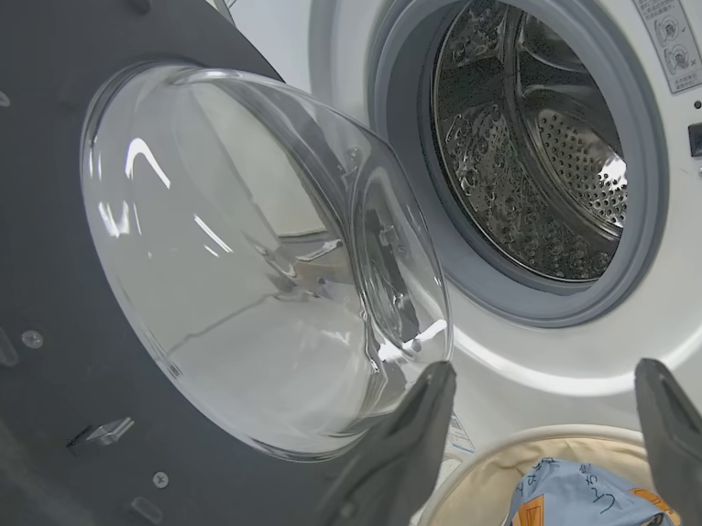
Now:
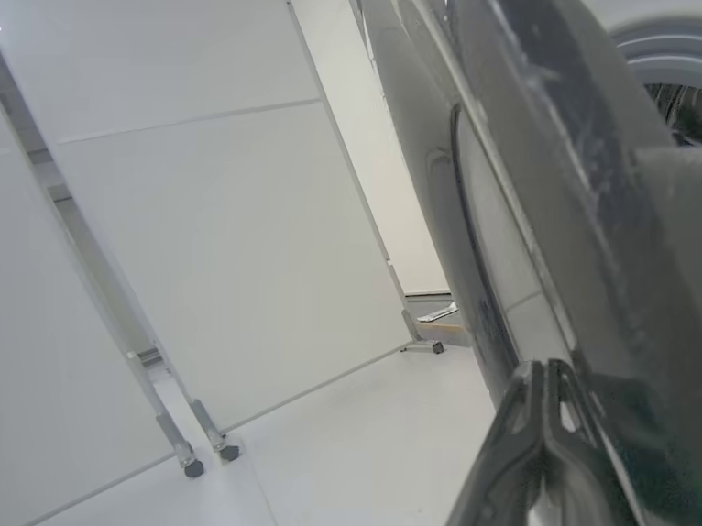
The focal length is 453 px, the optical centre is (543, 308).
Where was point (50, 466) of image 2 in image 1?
out of view
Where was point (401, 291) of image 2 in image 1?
[265, 236]
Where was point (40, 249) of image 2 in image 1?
out of view
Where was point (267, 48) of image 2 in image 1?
out of view
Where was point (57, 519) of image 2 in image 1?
out of view
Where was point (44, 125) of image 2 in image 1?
out of view
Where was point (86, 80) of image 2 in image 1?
out of view
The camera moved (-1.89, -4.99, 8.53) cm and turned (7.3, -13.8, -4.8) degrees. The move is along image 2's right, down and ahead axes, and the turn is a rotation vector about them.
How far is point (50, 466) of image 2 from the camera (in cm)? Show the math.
Match in image 1: out of view, so can't triangulate
Depth ≈ 143.0 cm
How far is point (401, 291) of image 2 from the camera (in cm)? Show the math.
Match in image 1: (265, 236)
Lens distortion: small
Without the rotation = (265, 236) rotated by (-7.3, 13.8, 4.8) degrees = (404, 283)
Shift in y = 283 − 291 = -8 px, too small to triangulate
Depth ≈ 218.1 cm
